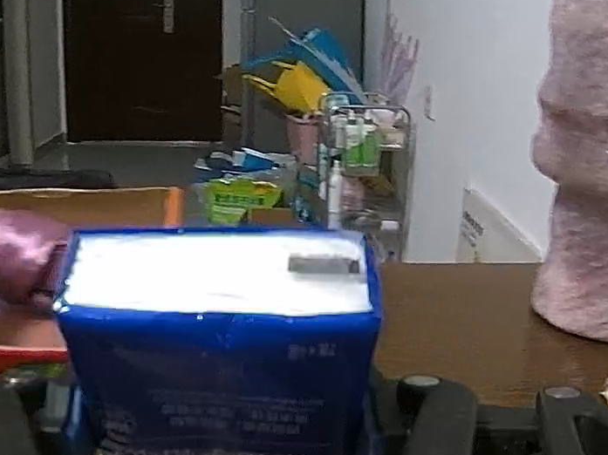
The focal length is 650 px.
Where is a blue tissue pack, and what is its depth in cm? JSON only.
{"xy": [221, 353], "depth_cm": 9.4}
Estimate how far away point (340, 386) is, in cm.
9.7
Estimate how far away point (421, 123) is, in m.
1.776
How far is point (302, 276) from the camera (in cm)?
9.7
